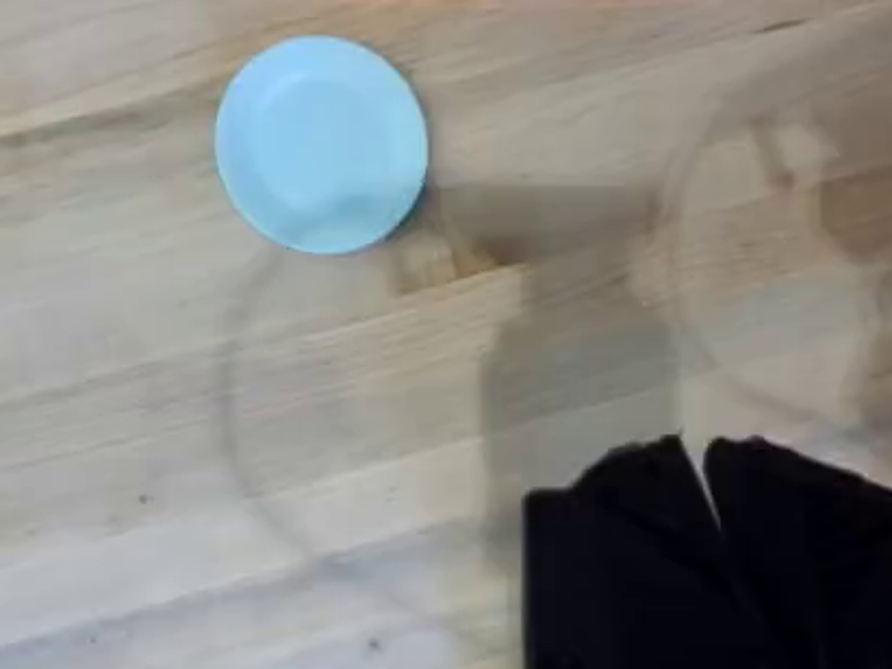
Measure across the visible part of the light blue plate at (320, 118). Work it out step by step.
Real size: about 11.4 cm
Edge pixels: (215, 145), (426, 145)
Apparent size = 426 - 215 = 211 px
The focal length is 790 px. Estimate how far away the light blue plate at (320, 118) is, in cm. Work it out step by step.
Distance from the camera = focal length * real size / apparent size = 790 * 11.4 / 211 = 42.7 cm
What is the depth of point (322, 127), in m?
0.434
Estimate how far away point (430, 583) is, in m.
0.479
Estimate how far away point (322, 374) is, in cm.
45.7
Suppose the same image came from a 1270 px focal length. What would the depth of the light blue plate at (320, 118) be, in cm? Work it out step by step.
Distance from the camera = focal length * real size / apparent size = 1270 * 11.4 / 211 = 68.6 cm
